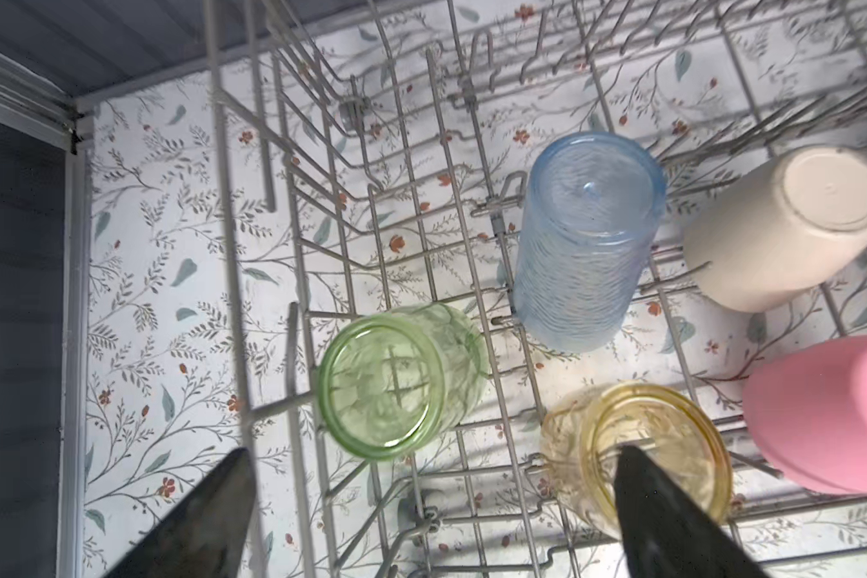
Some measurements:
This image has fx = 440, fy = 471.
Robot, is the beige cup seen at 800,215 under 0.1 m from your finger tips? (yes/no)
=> No.
